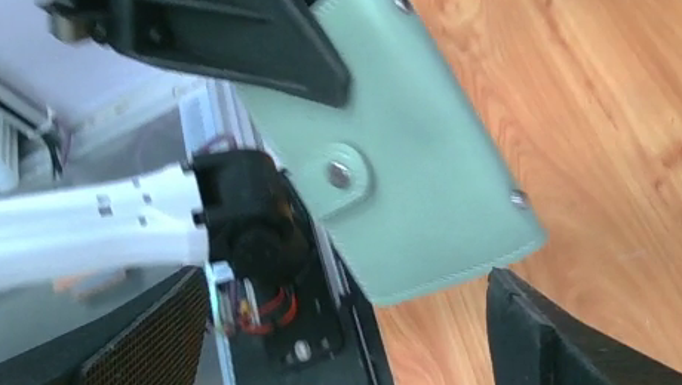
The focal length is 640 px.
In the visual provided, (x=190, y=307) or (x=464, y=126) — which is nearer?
(x=190, y=307)

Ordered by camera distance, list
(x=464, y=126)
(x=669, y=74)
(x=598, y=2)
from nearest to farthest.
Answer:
(x=464, y=126) → (x=669, y=74) → (x=598, y=2)

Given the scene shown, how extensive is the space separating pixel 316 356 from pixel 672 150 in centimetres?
34.1

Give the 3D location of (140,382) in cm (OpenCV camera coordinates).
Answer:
(-3.3, 3.1, 10.6)

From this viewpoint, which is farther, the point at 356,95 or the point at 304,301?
the point at 304,301

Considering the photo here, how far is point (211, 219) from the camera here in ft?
1.513

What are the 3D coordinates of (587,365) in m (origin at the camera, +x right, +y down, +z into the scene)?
(0.034, 0.024, 0.086)

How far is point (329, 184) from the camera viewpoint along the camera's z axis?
9.00 inches

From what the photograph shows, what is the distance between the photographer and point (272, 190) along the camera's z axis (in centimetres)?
49.2

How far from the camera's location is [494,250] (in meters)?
0.206

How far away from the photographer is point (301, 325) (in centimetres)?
55.7

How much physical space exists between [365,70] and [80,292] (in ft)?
1.855

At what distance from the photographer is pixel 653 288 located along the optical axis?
468 mm

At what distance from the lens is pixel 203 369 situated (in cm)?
58.4

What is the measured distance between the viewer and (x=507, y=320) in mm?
121

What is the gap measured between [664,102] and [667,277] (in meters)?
0.156

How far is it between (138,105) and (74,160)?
0.329ft

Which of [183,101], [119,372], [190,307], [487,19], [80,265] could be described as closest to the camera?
[119,372]

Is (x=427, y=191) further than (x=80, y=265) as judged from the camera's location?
No

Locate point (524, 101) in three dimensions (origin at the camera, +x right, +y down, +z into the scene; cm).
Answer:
(16.9, -8.4, 58.2)

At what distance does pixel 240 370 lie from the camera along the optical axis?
1.857 ft

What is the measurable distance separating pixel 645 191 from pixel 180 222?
1.190 feet

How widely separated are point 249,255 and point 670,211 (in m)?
0.330
